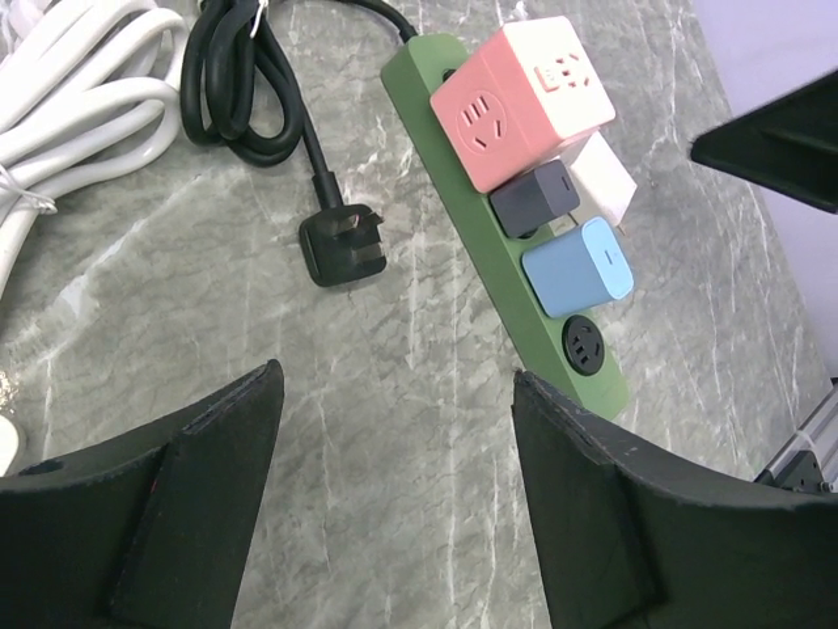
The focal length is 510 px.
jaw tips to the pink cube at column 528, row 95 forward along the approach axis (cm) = 14.5
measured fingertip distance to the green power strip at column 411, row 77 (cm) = 20.2
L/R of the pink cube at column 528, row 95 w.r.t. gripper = right
